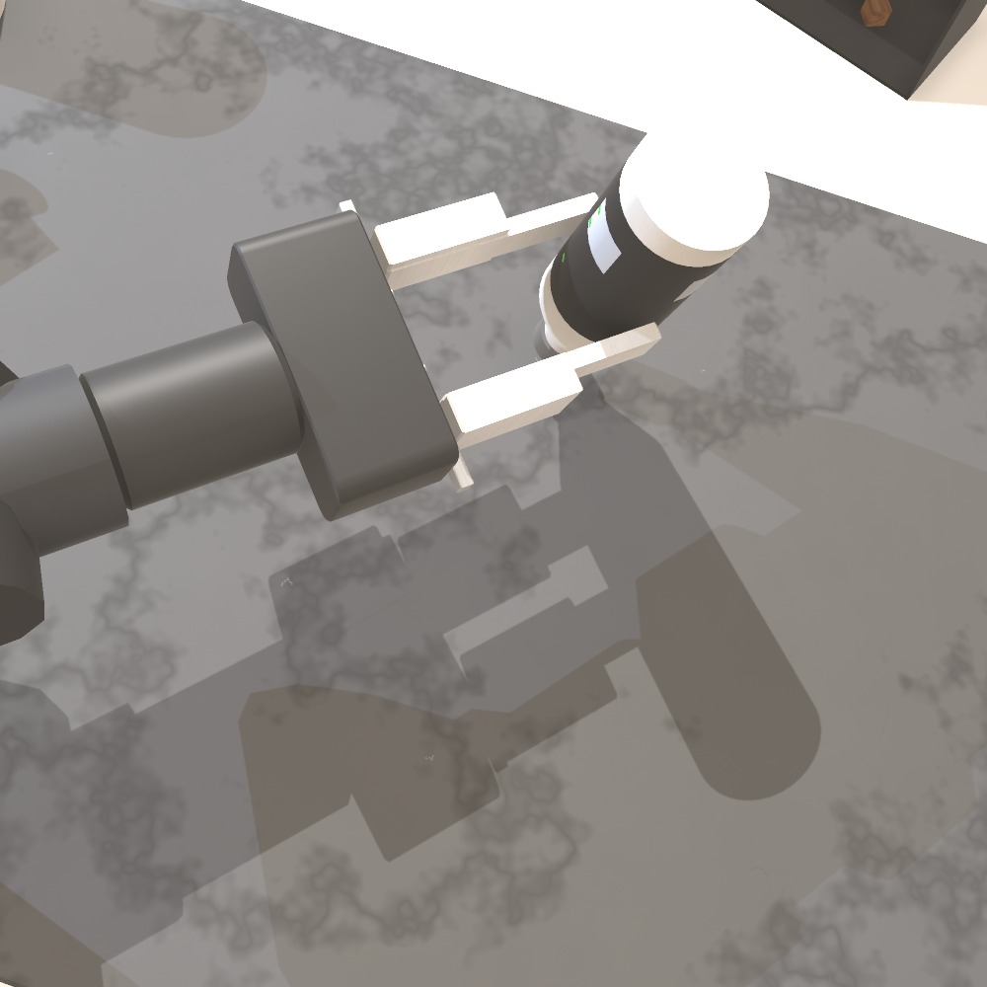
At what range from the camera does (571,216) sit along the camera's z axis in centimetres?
55.0

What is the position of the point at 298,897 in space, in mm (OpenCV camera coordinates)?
(-84, 174, 539)

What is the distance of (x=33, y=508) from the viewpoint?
0.447 metres

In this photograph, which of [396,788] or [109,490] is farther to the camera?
[396,788]

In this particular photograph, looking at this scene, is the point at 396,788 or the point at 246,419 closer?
the point at 246,419

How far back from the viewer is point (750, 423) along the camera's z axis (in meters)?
0.656

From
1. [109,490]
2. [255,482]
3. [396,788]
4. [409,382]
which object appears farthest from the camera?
[255,482]

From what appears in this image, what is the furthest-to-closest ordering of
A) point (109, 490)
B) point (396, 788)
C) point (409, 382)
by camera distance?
point (396, 788) > point (409, 382) > point (109, 490)

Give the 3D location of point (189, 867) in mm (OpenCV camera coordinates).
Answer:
(-131, 161, 540)

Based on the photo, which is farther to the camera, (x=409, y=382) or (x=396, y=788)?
(x=396, y=788)

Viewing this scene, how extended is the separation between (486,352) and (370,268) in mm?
158

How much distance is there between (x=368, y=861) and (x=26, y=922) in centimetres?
14.4

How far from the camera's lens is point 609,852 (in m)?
0.561

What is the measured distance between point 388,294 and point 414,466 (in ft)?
0.235

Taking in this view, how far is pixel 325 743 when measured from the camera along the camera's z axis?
56.7cm

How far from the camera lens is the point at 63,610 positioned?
578mm

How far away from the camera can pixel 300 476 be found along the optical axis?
0.617 m

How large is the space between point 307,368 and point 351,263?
49 mm

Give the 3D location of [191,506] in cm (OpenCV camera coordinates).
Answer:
(-14.5, 0.6, 60.5)

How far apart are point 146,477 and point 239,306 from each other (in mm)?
96

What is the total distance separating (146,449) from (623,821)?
27.0 centimetres

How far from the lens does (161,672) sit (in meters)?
0.572

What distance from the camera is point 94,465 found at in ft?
1.479
